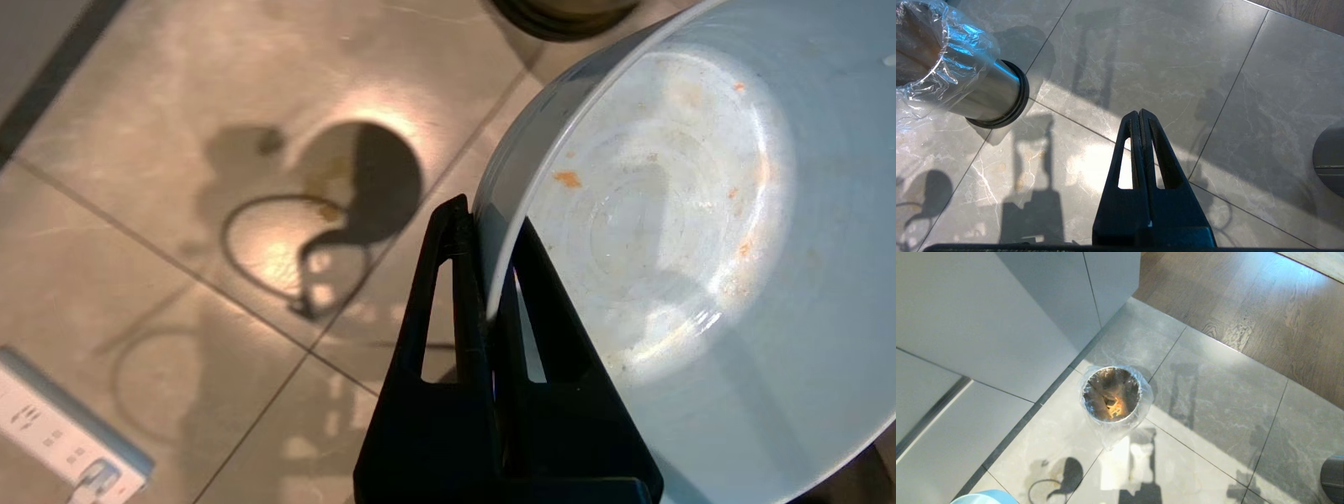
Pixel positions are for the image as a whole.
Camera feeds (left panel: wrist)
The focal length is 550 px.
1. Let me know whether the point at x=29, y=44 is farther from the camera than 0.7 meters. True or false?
False.
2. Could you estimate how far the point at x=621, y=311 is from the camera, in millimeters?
About 186 millimeters.
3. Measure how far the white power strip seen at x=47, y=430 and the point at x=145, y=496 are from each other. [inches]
About 5.0 inches.
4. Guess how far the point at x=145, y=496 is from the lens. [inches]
About 24.0 inches.
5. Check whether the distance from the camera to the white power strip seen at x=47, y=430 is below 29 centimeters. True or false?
False.
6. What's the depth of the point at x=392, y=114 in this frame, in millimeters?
About 619 millimeters.
